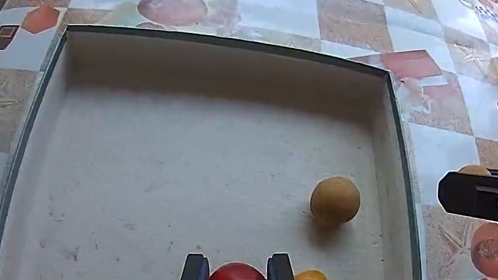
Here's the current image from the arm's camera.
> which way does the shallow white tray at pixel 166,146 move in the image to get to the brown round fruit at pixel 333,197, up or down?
down
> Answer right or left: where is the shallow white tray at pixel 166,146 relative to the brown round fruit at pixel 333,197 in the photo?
left
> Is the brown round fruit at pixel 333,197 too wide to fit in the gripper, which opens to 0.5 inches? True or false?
True
